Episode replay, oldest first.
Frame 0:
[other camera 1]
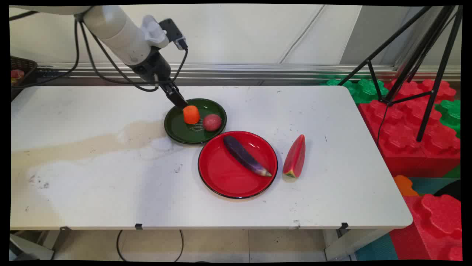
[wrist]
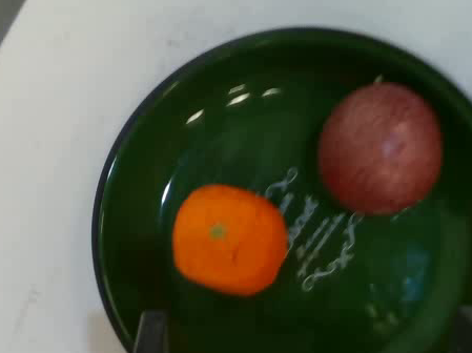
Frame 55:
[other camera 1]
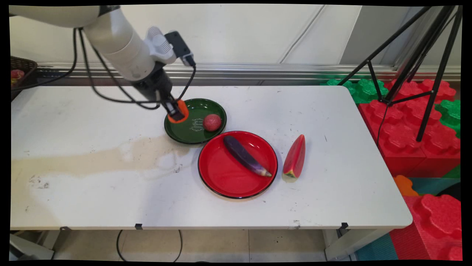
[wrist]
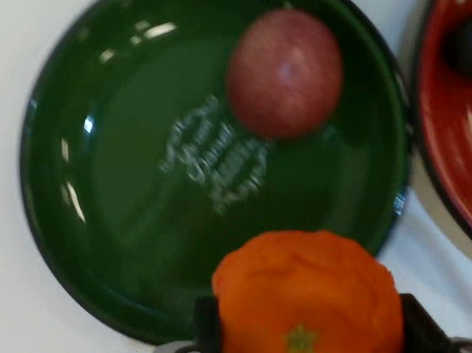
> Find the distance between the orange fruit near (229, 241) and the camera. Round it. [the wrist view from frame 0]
About 32 centimeters.
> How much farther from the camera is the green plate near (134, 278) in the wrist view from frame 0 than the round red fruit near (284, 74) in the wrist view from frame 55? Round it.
5 centimeters.
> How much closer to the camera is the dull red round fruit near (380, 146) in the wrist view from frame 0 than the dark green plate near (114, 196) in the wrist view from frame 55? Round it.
9 centimeters.
